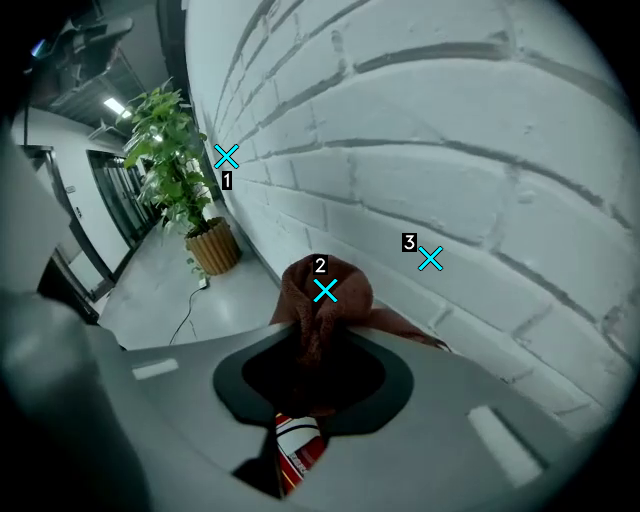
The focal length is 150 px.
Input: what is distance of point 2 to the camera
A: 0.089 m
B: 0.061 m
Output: A
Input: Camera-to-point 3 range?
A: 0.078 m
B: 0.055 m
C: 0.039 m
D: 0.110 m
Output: D
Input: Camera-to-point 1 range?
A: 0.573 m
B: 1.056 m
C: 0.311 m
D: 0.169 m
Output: A
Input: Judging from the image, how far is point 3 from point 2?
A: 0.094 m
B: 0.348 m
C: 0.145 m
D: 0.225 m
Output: A
